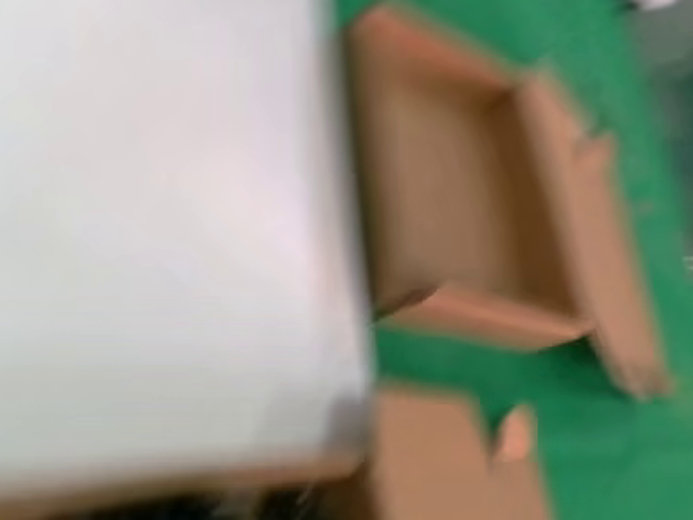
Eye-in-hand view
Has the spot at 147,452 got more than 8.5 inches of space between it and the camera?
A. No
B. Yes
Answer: B
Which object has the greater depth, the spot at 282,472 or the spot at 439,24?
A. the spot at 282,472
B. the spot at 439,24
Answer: B
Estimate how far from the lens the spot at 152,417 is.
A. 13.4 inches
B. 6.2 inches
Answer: A
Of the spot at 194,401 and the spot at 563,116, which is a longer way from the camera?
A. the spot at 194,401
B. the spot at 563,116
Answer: B
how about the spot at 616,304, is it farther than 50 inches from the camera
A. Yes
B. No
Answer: B
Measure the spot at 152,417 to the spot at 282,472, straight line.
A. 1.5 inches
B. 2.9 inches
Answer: B
